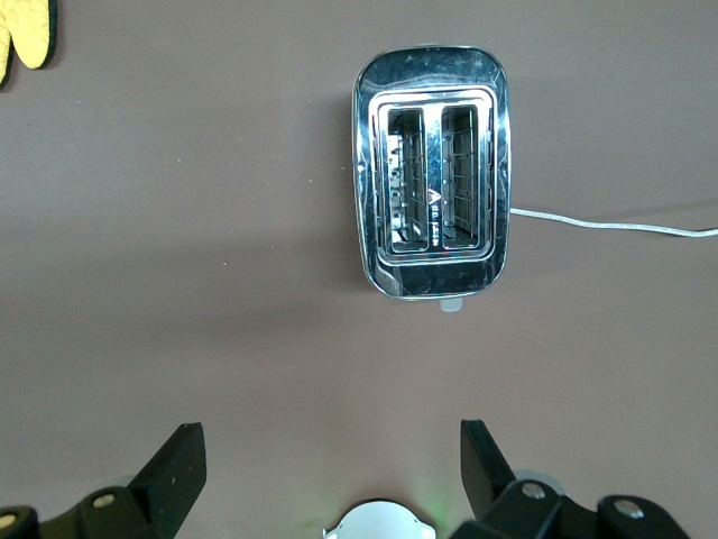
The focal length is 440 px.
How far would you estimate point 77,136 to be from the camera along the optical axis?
0.582 m

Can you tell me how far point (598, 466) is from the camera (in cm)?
72.0

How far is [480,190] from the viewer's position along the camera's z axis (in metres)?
0.442

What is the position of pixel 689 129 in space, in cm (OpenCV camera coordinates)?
(45.6, -19.7, 59.8)

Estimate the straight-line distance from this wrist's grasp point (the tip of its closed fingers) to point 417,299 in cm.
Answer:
31.1

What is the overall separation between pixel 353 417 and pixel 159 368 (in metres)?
0.310

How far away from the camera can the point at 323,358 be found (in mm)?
666

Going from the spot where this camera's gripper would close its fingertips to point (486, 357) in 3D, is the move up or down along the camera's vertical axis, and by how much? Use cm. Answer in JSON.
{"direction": "down", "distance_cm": 7.4}

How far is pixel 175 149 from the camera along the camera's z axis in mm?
590

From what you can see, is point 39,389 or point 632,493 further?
point 632,493

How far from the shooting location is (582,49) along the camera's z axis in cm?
57.3

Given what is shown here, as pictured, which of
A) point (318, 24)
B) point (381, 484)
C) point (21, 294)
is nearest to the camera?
point (318, 24)

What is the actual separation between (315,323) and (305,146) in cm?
25.6

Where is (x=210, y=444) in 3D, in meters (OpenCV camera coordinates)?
(-0.244, 0.278, 0.694)

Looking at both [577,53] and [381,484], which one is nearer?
[577,53]

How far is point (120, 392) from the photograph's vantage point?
0.669 m

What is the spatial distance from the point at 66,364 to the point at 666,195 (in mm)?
925

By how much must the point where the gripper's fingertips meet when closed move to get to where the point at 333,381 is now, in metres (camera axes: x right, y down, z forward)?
(-0.033, 0.111, 0.511)

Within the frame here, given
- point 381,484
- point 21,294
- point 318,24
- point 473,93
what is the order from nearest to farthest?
point 473,93 → point 318,24 → point 21,294 → point 381,484

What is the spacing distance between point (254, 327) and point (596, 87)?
1.930 ft

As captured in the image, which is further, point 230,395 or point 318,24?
point 230,395

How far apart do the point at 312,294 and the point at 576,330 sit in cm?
40.6

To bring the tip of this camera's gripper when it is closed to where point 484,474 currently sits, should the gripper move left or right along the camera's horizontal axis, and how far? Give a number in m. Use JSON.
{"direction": "right", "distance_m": 0.044}

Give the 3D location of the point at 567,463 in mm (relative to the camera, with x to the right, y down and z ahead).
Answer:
(342, 320, 717)

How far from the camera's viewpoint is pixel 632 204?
621 millimetres

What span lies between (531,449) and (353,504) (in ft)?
1.014

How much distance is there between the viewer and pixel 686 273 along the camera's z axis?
64.5cm
